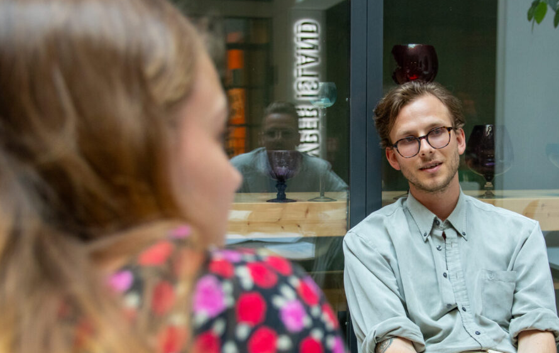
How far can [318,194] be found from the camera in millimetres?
2100

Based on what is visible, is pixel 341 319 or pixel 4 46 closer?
pixel 4 46

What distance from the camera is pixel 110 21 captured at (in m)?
0.48

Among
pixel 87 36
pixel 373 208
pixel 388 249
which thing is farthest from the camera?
pixel 373 208

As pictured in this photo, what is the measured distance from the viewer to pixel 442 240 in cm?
169

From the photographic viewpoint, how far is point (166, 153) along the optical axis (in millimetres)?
508

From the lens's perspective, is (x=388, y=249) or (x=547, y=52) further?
(x=547, y=52)

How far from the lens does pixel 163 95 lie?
0.50 metres

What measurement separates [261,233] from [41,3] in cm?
160

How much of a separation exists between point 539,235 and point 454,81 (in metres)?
0.75

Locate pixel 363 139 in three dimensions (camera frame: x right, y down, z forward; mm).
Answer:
(303, -135, 2010)

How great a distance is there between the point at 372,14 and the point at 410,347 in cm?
117

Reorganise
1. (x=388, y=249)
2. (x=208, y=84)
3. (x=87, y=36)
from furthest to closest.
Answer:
(x=388, y=249), (x=208, y=84), (x=87, y=36)

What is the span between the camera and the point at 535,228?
1682 millimetres

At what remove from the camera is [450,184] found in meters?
1.72

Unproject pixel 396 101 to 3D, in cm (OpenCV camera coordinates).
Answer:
(37, -24, 175)

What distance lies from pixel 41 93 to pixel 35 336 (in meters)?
0.19

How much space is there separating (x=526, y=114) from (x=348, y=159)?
0.81 metres

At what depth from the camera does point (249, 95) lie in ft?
6.67

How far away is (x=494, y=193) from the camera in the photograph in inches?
87.1

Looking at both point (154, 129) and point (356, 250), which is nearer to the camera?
point (154, 129)

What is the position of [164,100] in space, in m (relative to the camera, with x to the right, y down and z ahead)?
(-0.10, -0.07, 0.50)

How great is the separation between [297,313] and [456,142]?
1341mm
